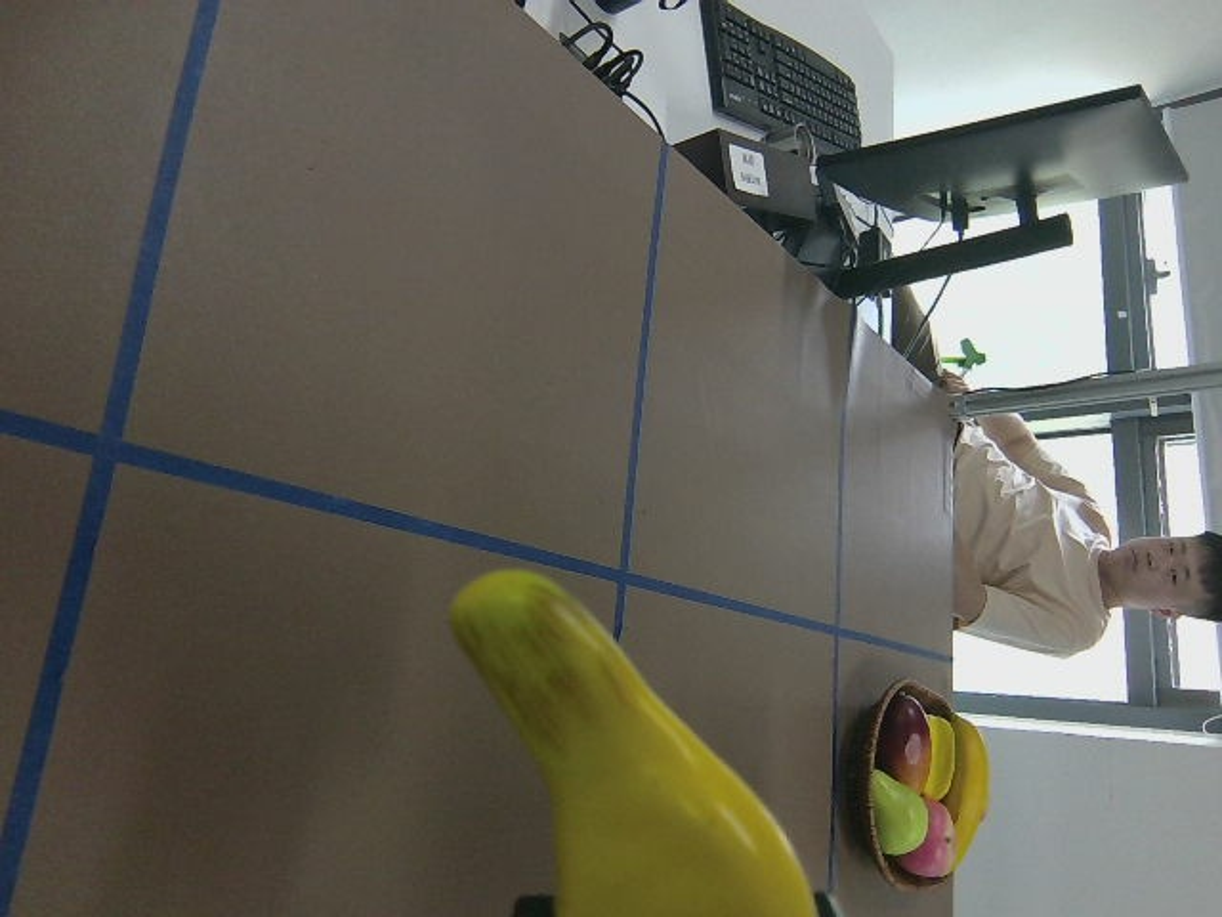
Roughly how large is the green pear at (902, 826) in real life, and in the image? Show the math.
Actual size ~ 7.3 cm
Edge pixels: (896, 783), (906, 853)
Apparent size = sqrt((906 - 896)**2 + (853 - 783)**2) = 71 px
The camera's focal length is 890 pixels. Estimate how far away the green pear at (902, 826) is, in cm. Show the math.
Distance = focal length * actual size / apparent size = 890 * 7.3 / 71 = 91.5 cm
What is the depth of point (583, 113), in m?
0.712
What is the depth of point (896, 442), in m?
1.192
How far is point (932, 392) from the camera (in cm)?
131.9
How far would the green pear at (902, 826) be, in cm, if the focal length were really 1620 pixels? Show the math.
Distance = focal length * actual size / apparent size = 1620 * 7.3 / 71 = 166.6 cm
